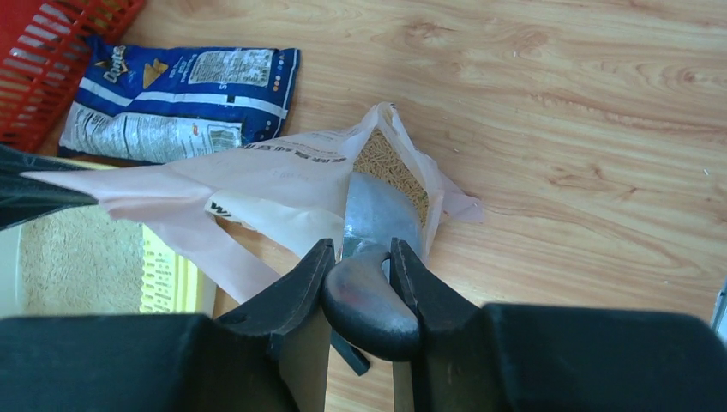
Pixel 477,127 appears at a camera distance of 41.2 cm.
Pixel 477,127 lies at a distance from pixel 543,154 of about 7.6 cm.
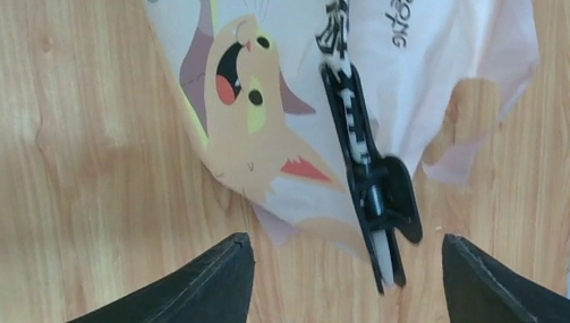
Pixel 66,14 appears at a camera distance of 32.9 cm.
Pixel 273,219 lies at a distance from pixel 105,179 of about 12.1 cm.
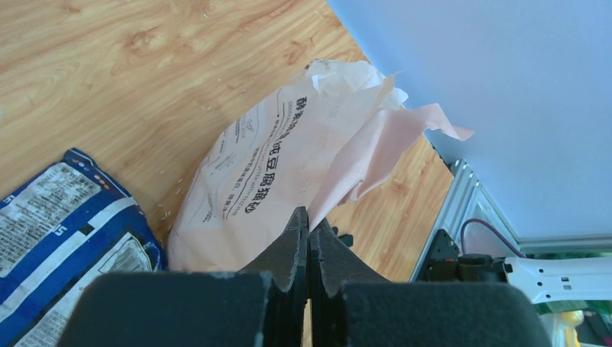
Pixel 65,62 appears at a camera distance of 34.2 cm.
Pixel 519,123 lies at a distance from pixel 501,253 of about 32.4 cm.
